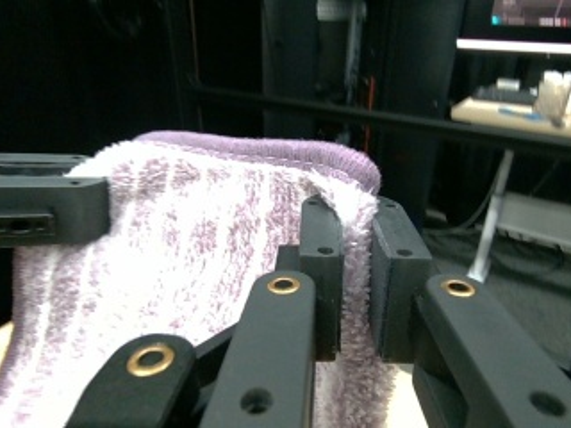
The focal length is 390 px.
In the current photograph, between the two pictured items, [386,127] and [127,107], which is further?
[127,107]

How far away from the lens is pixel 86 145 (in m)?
1.263

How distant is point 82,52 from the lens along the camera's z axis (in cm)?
116.4

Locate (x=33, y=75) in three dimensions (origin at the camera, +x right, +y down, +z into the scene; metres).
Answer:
(-0.676, -0.372, 1.094)

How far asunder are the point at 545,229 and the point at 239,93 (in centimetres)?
119.5

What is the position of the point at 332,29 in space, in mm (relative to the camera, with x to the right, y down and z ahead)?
(212, -819, 1702)

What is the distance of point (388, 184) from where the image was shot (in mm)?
1879

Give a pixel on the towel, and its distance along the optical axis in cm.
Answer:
(197,241), 14.0 cm

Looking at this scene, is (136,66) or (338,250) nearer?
(338,250)

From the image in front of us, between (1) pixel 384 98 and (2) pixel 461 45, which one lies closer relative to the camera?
(2) pixel 461 45

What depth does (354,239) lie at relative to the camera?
0.093 m

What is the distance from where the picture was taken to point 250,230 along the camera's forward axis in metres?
0.128

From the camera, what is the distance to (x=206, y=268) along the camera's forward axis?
13.6 centimetres

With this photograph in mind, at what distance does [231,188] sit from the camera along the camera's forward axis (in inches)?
5.27

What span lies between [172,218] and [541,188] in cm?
177.2

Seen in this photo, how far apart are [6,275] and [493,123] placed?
1470 millimetres

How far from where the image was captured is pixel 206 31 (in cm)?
130.8

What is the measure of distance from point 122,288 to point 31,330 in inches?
1.70
